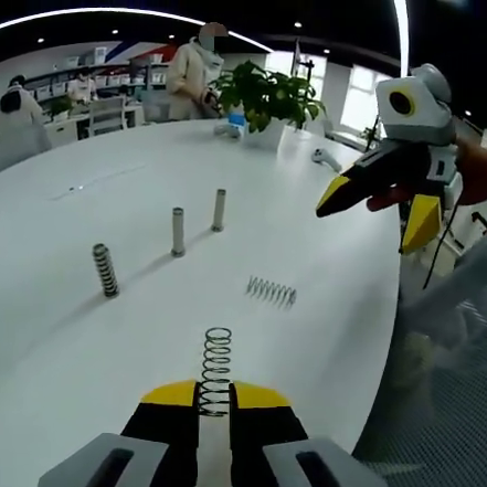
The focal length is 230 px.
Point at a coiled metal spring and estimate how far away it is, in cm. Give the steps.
Position in the image: (260, 287)
Edge pixels: (249, 284), (295, 298)
Span in pixels = √((295 − 249)² + (298 − 284)²) = 48 px
Actual span ≈ 5.3 cm
Depth = focal length × actual span / span in pixels = 230 × 5.3 / 48 = 25.4 cm
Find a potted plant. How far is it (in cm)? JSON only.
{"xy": [274, 99], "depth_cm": 57.8}
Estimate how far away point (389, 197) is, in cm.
17.9
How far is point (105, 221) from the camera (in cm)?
31.2
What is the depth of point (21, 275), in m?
0.219
